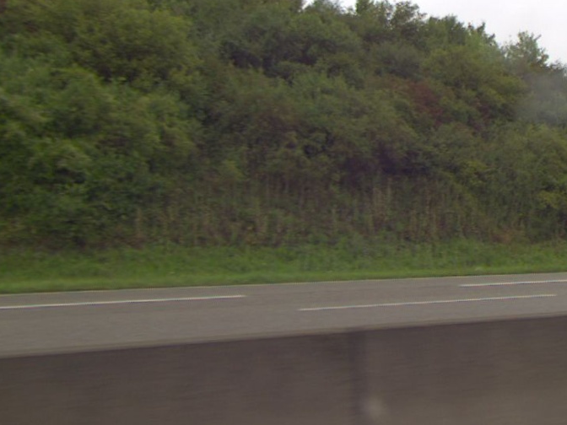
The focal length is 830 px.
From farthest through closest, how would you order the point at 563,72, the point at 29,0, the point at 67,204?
the point at 563,72
the point at 29,0
the point at 67,204

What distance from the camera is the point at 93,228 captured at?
25.7 meters

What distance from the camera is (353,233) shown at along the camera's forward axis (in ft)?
95.4

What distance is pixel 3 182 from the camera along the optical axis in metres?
25.3

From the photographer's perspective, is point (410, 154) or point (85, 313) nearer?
point (85, 313)

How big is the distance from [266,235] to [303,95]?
261 inches

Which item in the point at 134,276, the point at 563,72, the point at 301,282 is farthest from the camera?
the point at 563,72

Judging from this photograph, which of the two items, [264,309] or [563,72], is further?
[563,72]

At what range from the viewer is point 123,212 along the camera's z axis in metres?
26.3

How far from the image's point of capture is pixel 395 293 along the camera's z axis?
16598 millimetres

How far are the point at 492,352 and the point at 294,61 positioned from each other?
34163mm

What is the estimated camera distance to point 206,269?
2374 centimetres

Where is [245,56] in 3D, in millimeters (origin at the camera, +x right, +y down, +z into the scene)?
(-1635, -6874, 38345)

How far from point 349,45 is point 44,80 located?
16188 millimetres

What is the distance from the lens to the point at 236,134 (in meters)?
31.8

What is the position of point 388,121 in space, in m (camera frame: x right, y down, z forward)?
(4.22, -3.48, 32.56)

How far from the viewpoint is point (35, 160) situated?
25573mm

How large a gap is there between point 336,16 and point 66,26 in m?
16.3

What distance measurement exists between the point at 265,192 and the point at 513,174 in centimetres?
1124

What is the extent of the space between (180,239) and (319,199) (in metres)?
6.29

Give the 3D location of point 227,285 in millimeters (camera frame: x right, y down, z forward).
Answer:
(-1247, 1625, 19545)

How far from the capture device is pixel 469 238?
101 ft

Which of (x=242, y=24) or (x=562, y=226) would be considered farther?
(x=242, y=24)
